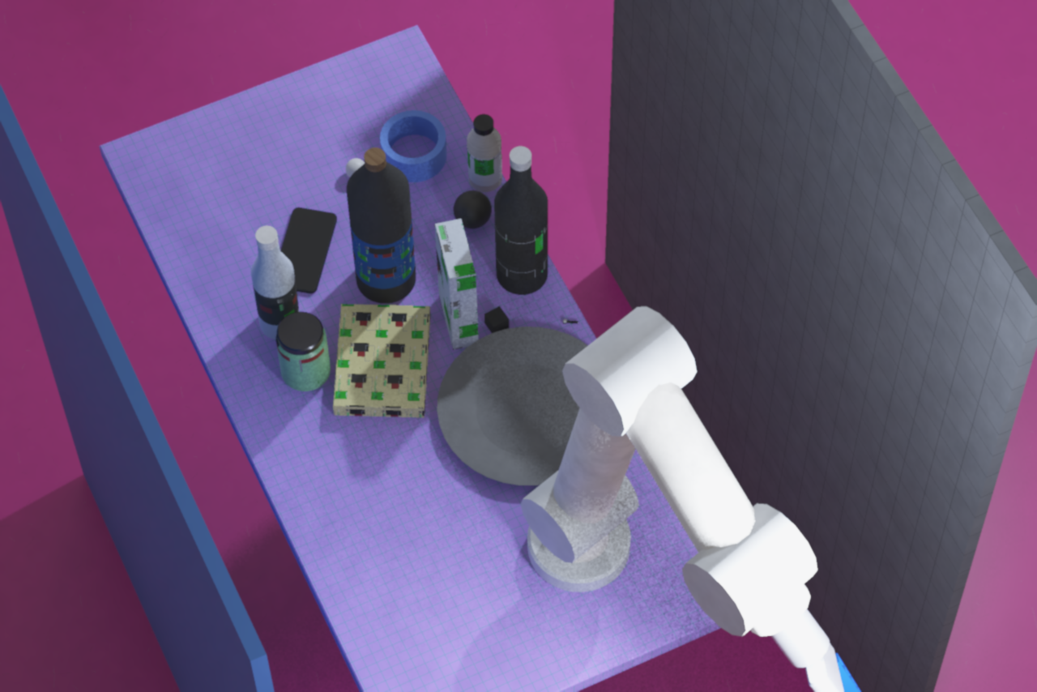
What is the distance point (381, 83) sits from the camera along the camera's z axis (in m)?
4.22

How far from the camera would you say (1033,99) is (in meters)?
5.34

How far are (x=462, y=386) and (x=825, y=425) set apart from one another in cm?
67.3

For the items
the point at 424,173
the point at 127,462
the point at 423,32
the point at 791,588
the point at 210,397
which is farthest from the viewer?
the point at 423,32

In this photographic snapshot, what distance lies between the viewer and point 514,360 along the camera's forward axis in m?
3.95

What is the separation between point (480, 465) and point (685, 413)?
0.67m

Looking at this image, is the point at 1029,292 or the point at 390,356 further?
the point at 390,356

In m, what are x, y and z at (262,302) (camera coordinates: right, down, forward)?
(-0.362, -0.061, 3.903)

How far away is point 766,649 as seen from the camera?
4.75m

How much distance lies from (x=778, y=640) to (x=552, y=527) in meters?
0.48

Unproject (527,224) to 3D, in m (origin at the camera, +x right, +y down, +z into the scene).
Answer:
(0.013, -0.171, 3.859)

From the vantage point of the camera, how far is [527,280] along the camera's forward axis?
3986 mm

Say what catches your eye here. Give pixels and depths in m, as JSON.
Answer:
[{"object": "bottle", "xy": [381, 229], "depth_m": 3.845}]

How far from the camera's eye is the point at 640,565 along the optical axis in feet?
12.44

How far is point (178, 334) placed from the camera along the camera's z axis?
5081 mm

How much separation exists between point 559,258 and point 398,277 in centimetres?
122.4

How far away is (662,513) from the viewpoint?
150.89 inches

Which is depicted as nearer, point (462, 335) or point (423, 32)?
point (462, 335)
